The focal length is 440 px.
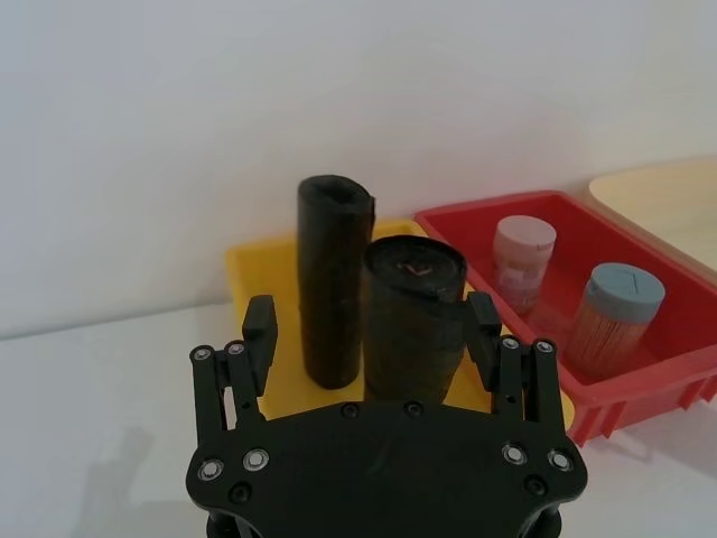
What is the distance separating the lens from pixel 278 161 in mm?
367

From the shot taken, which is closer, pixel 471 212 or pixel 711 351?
pixel 711 351

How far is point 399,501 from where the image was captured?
9.1cm

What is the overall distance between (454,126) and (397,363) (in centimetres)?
28.1

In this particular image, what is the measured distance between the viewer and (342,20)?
1.089ft

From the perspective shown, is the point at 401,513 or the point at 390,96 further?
the point at 390,96

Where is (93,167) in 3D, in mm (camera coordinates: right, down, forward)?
(-191, -75, 316)

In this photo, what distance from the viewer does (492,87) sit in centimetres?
40.8

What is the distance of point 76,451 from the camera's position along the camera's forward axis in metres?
0.29

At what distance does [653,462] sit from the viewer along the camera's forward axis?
315 mm

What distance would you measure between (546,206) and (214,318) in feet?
1.20

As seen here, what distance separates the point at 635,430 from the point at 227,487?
351 mm

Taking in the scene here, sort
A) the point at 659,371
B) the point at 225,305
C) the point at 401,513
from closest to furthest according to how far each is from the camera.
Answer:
1. the point at 401,513
2. the point at 659,371
3. the point at 225,305

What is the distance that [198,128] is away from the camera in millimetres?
330

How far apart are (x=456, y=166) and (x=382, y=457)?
1.238 feet

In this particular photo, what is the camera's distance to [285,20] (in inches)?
12.49

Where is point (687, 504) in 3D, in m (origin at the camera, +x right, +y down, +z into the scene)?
(0.220, 0.156, 0.292)

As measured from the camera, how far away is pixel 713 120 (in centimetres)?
53.1

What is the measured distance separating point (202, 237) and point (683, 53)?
0.53 meters

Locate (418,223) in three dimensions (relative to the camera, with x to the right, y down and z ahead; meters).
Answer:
(0.060, -0.047, 0.438)

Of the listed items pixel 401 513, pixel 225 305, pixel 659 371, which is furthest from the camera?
pixel 225 305

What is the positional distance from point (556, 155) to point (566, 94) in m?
0.06

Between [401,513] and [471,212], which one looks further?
[471,212]
